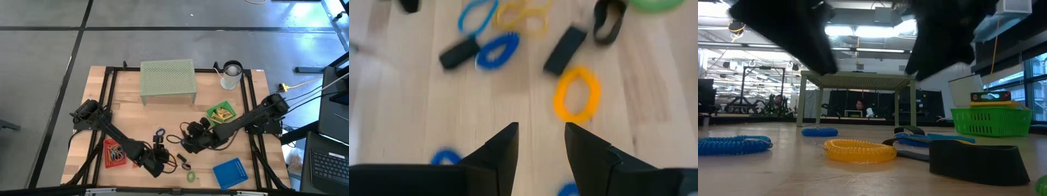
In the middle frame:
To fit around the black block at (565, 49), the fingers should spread 21mm.
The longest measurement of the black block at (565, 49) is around 54mm.
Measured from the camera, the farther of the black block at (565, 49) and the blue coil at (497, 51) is the blue coil.
